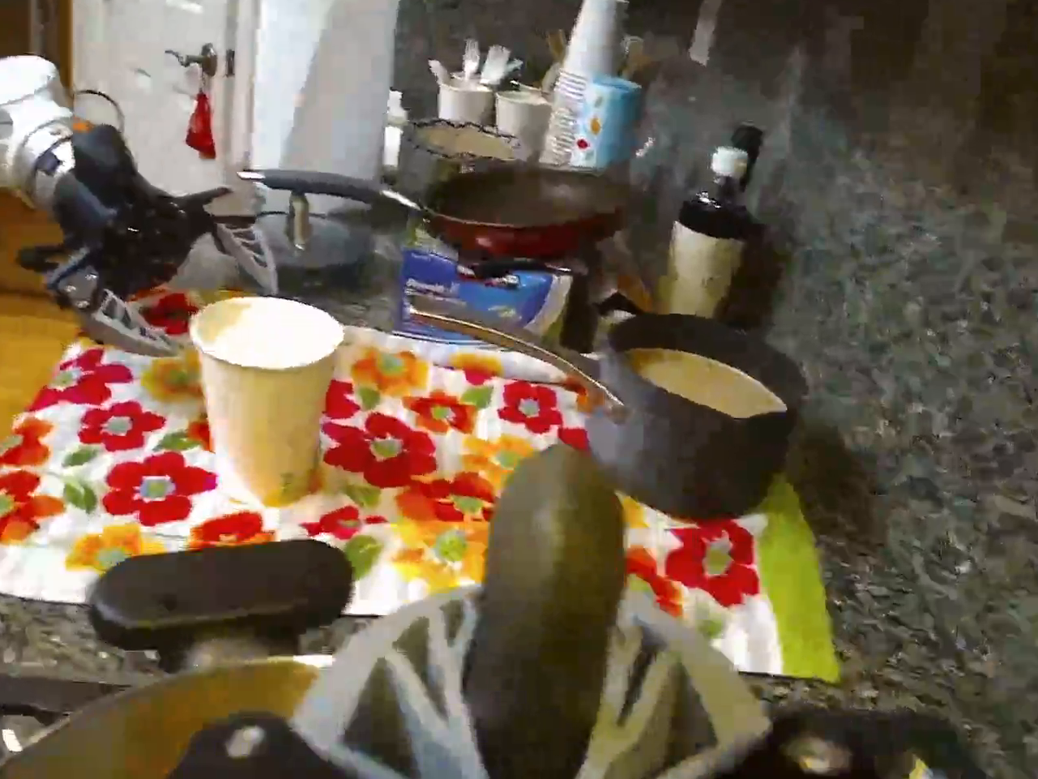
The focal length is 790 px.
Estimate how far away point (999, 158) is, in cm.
49.3
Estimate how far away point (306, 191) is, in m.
0.762
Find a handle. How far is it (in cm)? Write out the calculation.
Location: (428, 314)
Opposite edges: (411, 298), (612, 389)
Span in pixels = √((612 - 411)² + (389 - 298)²) = 221 px
True span ≈ 15.6 cm
Depth = focal length · true span / span in pixels = 790 · 15.6 / 221 = 55.8 cm
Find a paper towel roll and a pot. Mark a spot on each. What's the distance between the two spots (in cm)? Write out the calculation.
Paper towel roll: pixel (326, 7), depth ≈ 81.8 cm
Pot: pixel (694, 460), depth ≈ 52.1 cm
Difference in the image plane ≈ 55.5 cm
Depth difference = 81.8 - 52.1 = 29.7 cm
Straight-line distance = √(difference in the image plane² + depth difference²) = √(55.5² + 29.7²) = 62.9 cm
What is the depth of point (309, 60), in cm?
81.4
